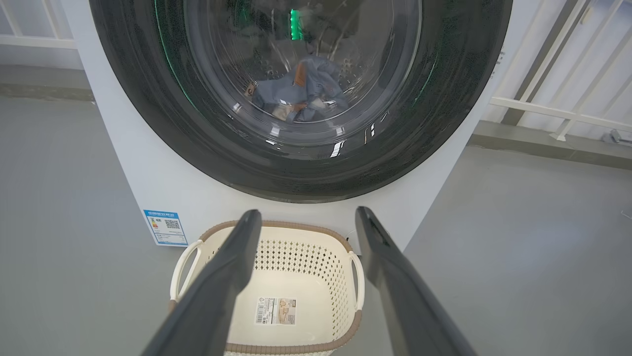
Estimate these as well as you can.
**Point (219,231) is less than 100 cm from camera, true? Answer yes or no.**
yes

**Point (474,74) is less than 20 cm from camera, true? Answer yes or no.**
no

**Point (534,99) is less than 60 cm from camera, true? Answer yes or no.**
no

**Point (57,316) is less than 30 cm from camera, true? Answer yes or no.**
no

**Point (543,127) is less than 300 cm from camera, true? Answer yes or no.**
yes

